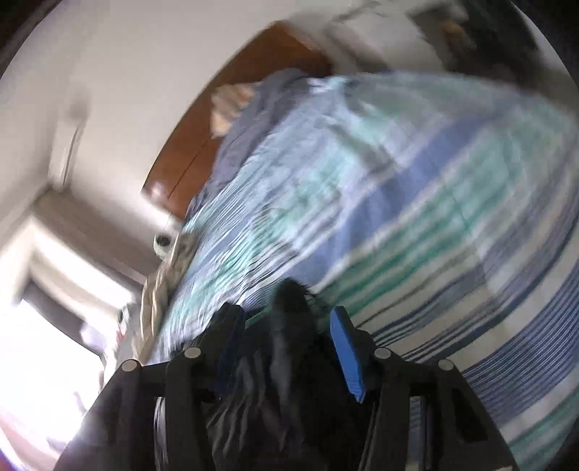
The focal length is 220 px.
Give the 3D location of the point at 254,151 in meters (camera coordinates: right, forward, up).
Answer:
(-0.163, 1.045, 0.502)

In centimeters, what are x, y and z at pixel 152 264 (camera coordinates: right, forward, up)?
(-141.3, 202.7, -16.0)

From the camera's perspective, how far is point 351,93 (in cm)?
54.0

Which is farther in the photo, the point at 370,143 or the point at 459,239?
the point at 370,143

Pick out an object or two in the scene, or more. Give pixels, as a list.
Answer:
- bright window (39, 347)
- dark garment (289, 326)

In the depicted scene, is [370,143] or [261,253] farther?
[261,253]

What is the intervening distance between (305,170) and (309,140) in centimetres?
16.2

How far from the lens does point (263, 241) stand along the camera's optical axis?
0.42 meters

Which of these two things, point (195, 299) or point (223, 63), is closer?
point (195, 299)

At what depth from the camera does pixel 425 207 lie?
17.8cm

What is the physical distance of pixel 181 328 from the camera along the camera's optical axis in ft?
1.71

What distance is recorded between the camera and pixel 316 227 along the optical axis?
31.4 cm

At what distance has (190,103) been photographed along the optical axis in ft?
4.11

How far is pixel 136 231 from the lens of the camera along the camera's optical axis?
196.6 cm

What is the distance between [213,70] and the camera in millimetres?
1111

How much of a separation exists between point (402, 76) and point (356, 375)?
0.77m

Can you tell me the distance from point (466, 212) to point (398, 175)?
3.93 inches

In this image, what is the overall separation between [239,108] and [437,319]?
1473 millimetres
